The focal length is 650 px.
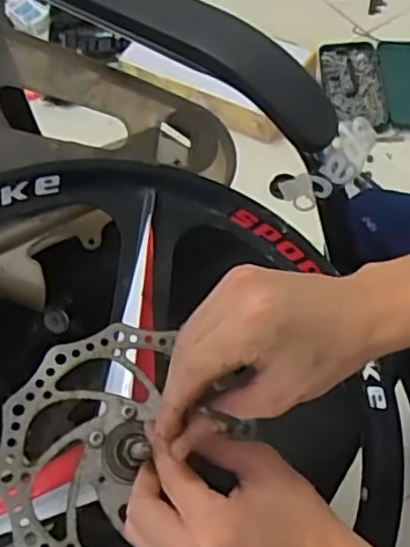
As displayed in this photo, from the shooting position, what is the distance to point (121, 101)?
55.0 cm

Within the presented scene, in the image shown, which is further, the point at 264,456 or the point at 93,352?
the point at 93,352

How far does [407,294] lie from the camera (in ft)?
1.113

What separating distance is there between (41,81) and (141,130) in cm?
8.4

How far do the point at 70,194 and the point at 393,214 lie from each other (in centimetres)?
30.9

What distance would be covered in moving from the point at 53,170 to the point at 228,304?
0.219 meters

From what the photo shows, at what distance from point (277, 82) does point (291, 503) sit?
28.3 centimetres

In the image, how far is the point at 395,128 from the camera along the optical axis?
1242mm

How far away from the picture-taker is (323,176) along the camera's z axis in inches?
19.32

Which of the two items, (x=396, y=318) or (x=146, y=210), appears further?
(x=146, y=210)

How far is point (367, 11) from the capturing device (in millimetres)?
1464

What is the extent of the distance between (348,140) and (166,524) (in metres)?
0.302

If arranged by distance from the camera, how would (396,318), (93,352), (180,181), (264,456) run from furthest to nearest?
1. (180,181)
2. (93,352)
3. (264,456)
4. (396,318)

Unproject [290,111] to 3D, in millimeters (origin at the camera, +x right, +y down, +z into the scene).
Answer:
(61, -115, 459)

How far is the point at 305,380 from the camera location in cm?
32.7

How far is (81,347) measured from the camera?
1.345ft

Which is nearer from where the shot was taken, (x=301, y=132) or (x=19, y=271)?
(x=301, y=132)

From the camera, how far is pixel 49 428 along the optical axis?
18.42 inches

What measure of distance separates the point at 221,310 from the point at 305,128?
0.661ft

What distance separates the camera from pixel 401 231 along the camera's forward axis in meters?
0.603

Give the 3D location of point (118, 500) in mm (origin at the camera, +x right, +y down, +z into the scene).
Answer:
(-50, 135, 396)

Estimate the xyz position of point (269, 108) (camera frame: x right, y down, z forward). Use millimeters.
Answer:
(46, -116, 456)

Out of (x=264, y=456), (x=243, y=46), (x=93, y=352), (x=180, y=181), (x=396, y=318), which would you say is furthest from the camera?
(x=180, y=181)
